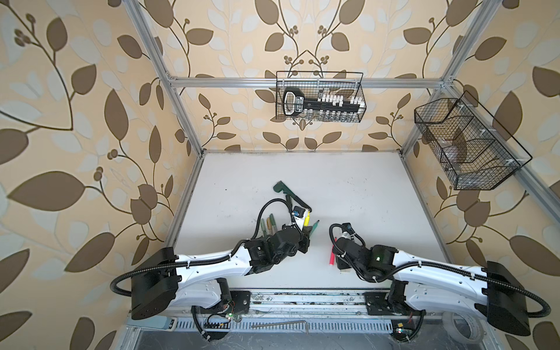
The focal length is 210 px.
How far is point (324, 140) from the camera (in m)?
1.201
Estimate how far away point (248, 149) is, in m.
1.258
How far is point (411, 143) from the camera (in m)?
1.187
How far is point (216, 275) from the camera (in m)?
0.498
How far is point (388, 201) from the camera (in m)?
1.044
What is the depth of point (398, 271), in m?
0.517
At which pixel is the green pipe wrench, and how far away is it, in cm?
(280, 187), 105.5 cm
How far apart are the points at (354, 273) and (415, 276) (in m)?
0.346
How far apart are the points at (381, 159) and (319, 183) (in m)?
0.405
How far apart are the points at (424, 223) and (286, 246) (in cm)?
72.4
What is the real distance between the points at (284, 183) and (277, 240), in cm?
52.2
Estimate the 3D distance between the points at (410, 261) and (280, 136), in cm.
86.0
